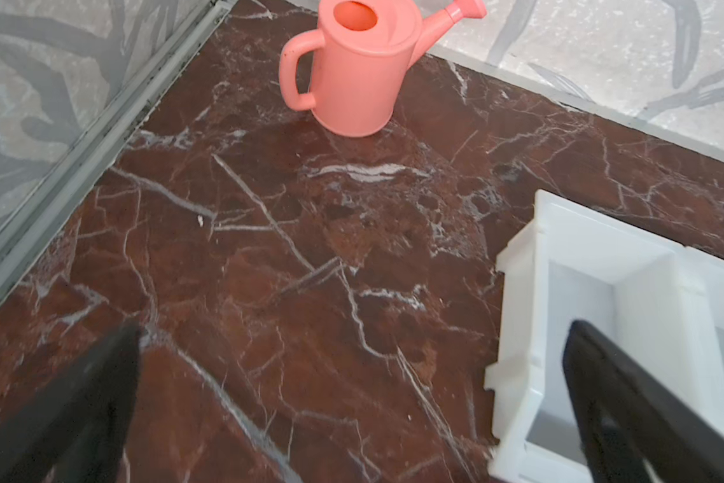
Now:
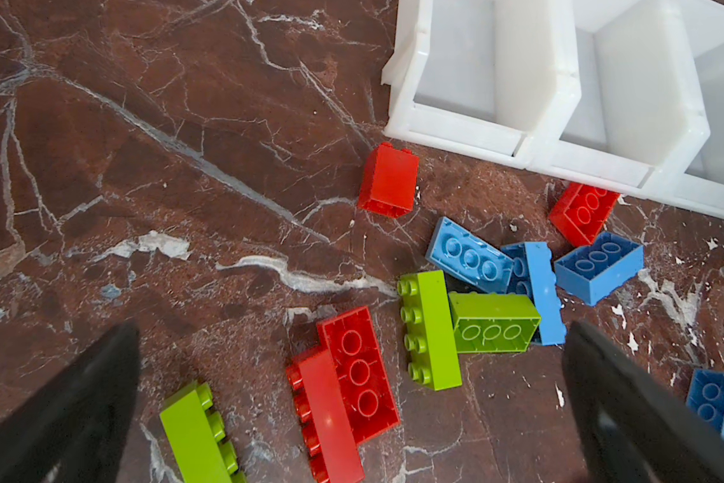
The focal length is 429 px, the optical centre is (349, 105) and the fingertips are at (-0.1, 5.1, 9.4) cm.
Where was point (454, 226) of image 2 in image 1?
out of view
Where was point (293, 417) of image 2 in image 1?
out of view
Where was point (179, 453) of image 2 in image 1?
out of view
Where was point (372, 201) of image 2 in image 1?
out of view
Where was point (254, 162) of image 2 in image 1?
[340, 478]
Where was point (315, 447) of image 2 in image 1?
out of view
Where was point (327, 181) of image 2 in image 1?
out of view
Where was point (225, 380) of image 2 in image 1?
out of view
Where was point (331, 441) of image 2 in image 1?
out of view
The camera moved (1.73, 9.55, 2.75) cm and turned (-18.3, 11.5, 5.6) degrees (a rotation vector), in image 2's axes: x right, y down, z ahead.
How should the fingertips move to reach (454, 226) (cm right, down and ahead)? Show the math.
Match in image 1: out of view, so can't triangulate
Estimated depth ~ 32.6 cm
Right of the camera ~ 8.0 cm
Down from the camera ~ 8.7 cm
Offset = (right, down, depth) - fingertips = (8.0, 8.7, 32.6) - (-0.1, 5.1, 9.4) = (8.1, 3.6, 23.2) cm
Would closing now pinch that exact spot? no
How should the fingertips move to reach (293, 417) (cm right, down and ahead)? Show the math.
Match in image 1: out of view, so can't triangulate
Estimated depth ~ 26.4 cm
Right of the camera ~ -3.5 cm
Down from the camera ~ 18.0 cm
Offset = (right, down, depth) - fingertips = (-3.5, 18.0, 26.4) - (-0.1, 5.1, 9.4) = (-3.4, 12.9, 17.0) cm
Would closing now pinch that exact spot? no
